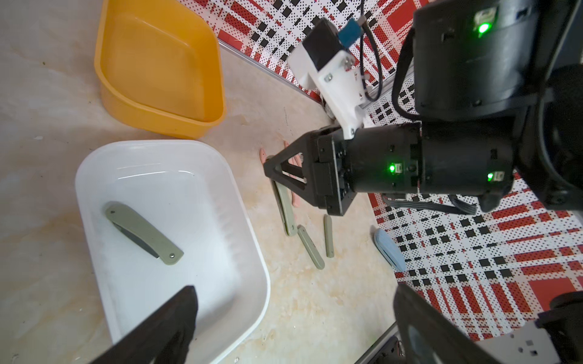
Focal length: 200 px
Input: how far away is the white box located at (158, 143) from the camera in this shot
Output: That's 10.1 inches.
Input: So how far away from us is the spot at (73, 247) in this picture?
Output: It's about 8.5 inches away.
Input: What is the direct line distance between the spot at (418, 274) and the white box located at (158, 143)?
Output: About 32.2 inches apart.
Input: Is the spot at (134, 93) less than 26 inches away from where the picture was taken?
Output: yes
